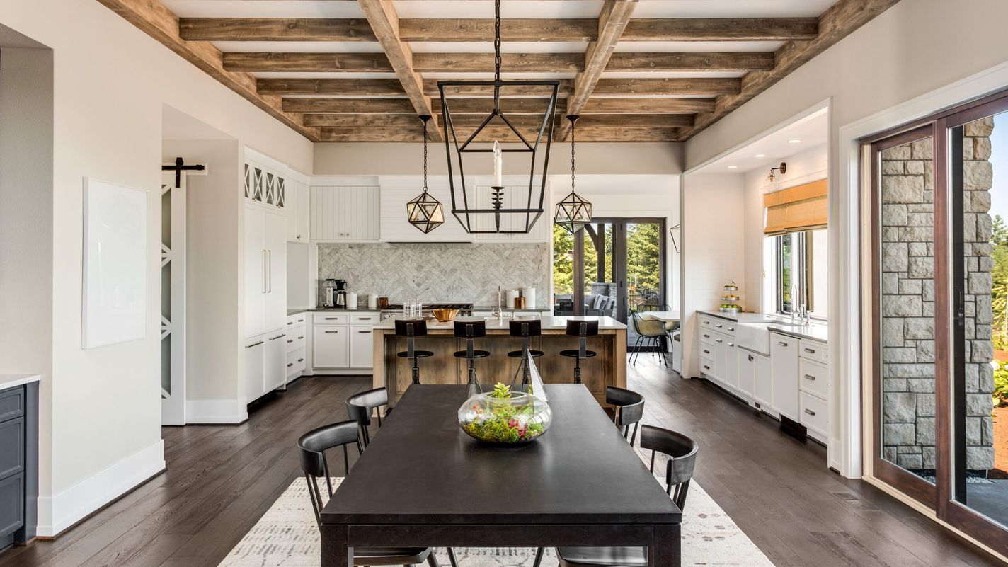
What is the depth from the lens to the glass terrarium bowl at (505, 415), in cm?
200.4
